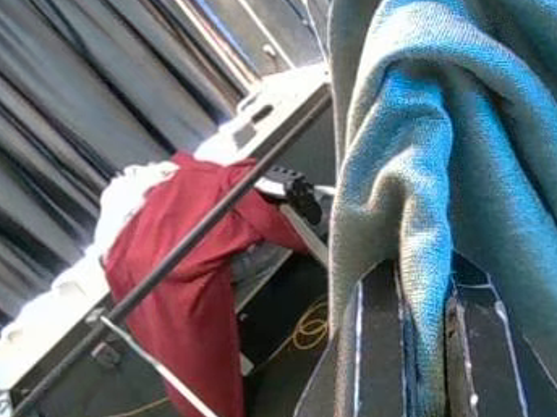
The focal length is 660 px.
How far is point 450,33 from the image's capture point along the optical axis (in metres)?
0.102

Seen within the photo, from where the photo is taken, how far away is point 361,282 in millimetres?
89

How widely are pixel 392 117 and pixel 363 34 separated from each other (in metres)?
0.044

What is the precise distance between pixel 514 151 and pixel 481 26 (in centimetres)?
2.4

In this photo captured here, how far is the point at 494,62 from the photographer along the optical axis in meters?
0.101

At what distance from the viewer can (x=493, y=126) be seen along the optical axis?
0.106 m

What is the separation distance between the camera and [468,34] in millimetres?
102

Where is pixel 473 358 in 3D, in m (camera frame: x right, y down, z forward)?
(0.022, 0.017, 0.074)

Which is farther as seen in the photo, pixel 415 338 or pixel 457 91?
pixel 457 91

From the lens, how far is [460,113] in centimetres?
10.7

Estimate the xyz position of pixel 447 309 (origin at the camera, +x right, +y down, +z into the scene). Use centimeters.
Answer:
(2.2, 1.3, 8.2)

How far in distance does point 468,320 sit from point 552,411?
1.4cm

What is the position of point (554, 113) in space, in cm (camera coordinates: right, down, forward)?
(4.7, -1.6, 10.6)

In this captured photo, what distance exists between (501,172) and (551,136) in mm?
10

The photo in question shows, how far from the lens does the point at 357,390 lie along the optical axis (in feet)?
0.238

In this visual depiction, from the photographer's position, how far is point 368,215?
0.329 feet

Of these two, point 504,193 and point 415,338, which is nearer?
point 415,338

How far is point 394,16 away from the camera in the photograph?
4.42 inches

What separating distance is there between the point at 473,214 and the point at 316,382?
0.047 m
